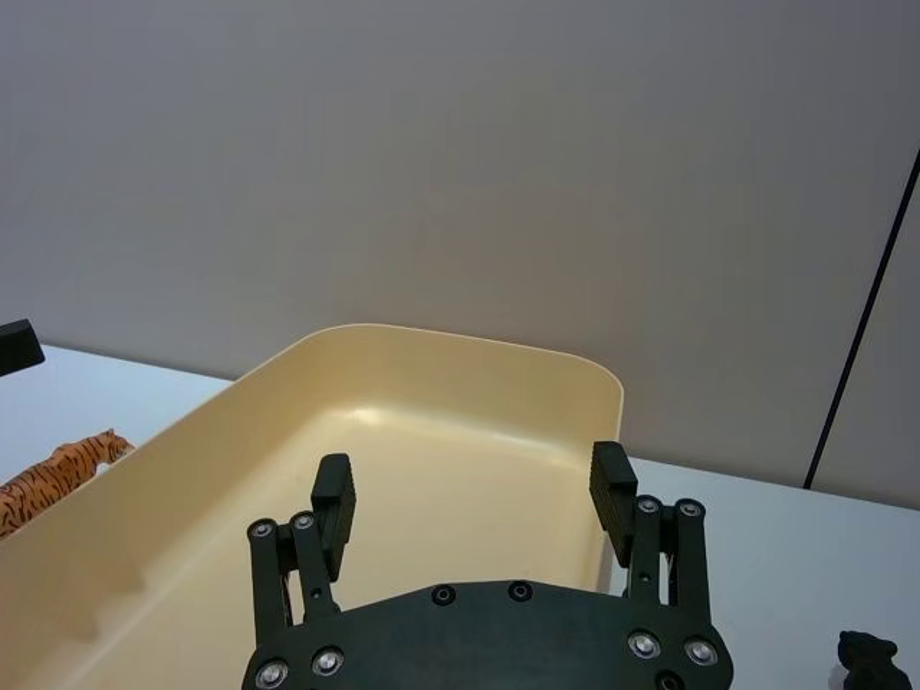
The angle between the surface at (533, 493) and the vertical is 90 deg.
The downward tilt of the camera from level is 29 deg.
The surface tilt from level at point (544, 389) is 84 deg.
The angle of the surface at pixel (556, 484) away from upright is 88 deg.
